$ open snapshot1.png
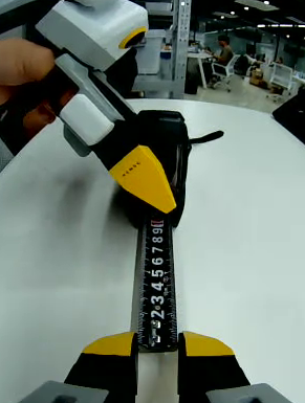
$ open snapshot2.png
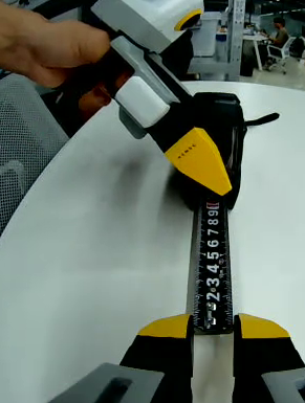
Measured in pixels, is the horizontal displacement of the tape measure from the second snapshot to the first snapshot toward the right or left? Left
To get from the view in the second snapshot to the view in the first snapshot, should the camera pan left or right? Right
